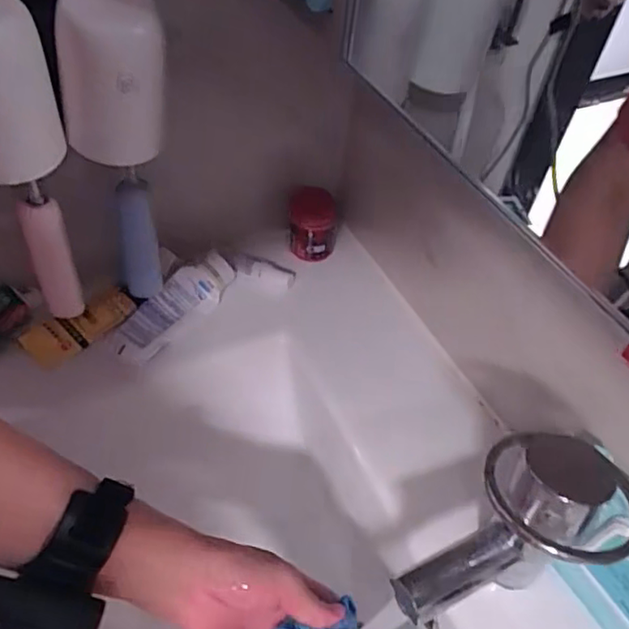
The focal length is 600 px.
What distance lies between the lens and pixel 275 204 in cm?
65.5

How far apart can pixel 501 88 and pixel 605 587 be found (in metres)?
0.568

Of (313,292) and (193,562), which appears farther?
(313,292)

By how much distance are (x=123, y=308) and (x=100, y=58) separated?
29.5 centimetres

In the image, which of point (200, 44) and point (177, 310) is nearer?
point (200, 44)

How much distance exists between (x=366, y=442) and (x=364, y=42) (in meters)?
0.328

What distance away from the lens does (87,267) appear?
562 mm

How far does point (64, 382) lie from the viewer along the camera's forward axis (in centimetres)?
55.7

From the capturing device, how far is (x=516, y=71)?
2.320 ft

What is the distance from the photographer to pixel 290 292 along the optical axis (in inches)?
24.80

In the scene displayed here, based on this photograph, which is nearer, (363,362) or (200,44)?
(200,44)

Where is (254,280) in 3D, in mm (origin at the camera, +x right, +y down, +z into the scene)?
(-63, -35, 625)

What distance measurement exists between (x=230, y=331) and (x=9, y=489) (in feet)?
0.886

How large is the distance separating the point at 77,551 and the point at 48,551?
0.016m

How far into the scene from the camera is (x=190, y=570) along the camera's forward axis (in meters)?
0.381

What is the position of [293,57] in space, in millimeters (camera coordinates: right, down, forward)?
(-17, -216, 504)

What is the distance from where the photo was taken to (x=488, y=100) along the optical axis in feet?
2.509

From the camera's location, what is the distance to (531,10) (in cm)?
61.1

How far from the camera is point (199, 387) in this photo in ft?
1.857

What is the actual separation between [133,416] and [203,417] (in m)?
0.064

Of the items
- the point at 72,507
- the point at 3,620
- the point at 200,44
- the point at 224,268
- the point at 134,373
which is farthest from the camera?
the point at 224,268

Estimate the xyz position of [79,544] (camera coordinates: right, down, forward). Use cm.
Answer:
(-14.1, 13.8, 36.0)

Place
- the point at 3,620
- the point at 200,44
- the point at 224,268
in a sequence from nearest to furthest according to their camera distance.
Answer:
the point at 3,620, the point at 200,44, the point at 224,268
